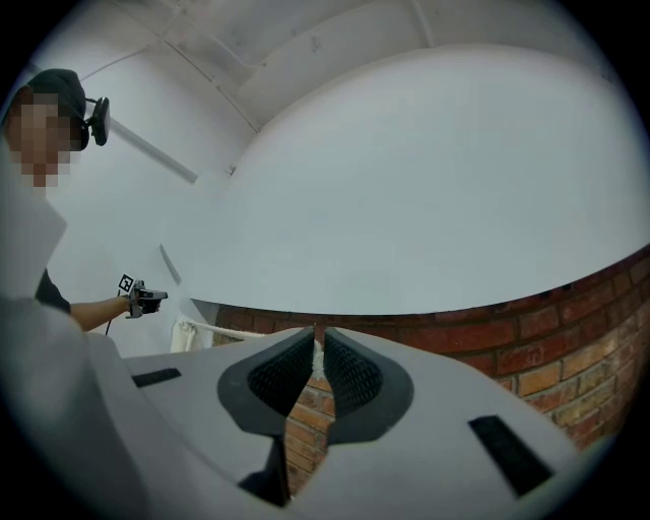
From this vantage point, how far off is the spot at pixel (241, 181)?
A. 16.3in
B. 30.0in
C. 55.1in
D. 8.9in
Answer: B. 30.0in
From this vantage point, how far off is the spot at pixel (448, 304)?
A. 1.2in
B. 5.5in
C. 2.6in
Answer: B. 5.5in
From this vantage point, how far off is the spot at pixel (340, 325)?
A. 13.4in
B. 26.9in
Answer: A. 13.4in
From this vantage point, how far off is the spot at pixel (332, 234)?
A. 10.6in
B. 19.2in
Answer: A. 10.6in
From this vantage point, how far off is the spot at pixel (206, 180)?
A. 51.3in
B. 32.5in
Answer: B. 32.5in
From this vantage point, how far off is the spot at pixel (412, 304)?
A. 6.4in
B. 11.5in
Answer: A. 6.4in
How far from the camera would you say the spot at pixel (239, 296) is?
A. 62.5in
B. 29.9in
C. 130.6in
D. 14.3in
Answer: D. 14.3in
